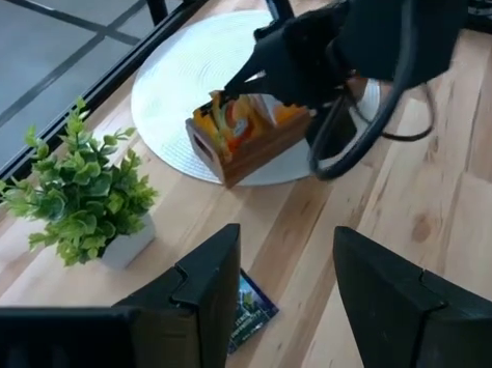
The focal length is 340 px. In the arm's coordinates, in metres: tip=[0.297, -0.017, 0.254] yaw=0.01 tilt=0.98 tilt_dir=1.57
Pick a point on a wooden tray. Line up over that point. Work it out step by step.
Wooden tray: pixel (251, 144)
Going straight down, the gripper lands at: (272, 363)
Gap right in the picture ≈ -0.022 m
Gap up in the picture ≈ 0.221 m
Picture right, in the arm's axes = (cos(yaw), sin(yaw)) = (cos(0.01), sin(0.01)) = (1.000, 0.010)
Picture up, in the arm's axes = (-sin(yaw), cos(yaw)) = (-0.010, 1.000)
Move = gap right * picture right + gap up * picture up = -0.022 * (1.000, 0.010) + 0.221 * (-0.010, 1.000) = (-0.024, 0.221) m
Goal = tip + move = (0.297, -0.017) + (-0.024, 0.221) = (0.273, 0.204) m
Length of the move = sqrt((-0.024)^2 + 0.221^2) = 0.222 m
Lined up before moving (within 0.02 m)? 0.222 >= 0.02, so no
